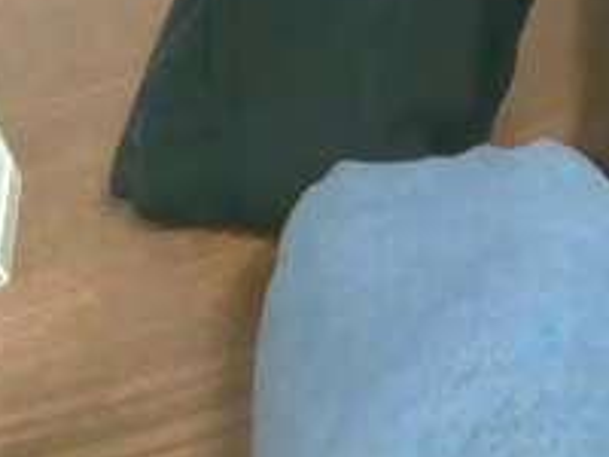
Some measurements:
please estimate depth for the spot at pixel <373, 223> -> About 22.5 centimeters
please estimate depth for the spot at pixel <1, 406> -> About 30.8 centimeters
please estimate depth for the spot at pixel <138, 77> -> About 41.2 centimeters
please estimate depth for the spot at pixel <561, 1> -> About 38.2 centimeters
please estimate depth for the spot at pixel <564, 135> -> About 32.8 centimeters
